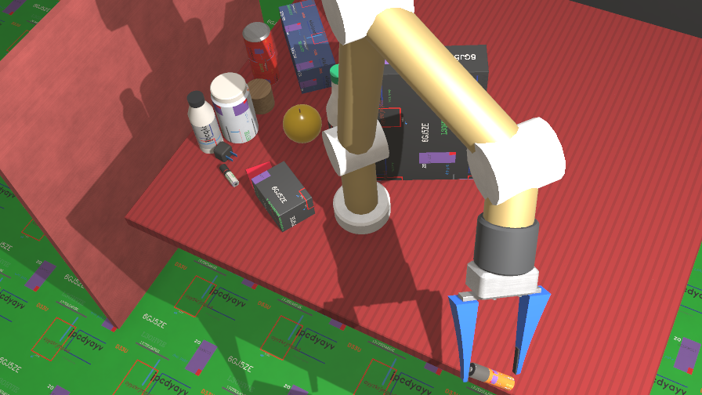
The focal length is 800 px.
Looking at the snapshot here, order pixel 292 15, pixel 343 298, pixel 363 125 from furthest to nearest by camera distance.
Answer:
pixel 292 15 → pixel 343 298 → pixel 363 125

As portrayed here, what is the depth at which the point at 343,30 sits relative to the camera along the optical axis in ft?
2.886

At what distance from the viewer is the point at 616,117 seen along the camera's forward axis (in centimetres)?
150.8

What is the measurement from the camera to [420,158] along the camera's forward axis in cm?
140.6

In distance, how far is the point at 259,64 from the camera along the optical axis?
1.555 metres

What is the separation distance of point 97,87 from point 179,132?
1.244ft

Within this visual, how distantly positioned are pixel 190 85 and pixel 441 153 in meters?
0.912

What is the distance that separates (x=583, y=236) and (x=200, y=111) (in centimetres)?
70.6

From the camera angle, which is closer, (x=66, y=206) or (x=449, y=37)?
(x=449, y=37)

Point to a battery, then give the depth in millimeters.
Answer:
(229, 175), 1479 millimeters

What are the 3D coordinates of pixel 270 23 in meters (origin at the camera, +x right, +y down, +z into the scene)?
(-0.282, -0.609, 2.807)

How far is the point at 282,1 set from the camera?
112.88 inches

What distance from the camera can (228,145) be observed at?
4.926ft

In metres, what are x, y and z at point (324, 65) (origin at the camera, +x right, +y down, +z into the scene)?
(-0.051, -0.255, 1.547)

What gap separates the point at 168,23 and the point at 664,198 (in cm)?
116.9

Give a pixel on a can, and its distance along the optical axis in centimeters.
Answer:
[261,52], 152.7 centimeters

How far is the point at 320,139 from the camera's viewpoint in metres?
1.528

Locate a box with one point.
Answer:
[307,45]

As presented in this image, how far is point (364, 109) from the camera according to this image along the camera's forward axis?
1.094 m

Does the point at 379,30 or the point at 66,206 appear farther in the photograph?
the point at 66,206
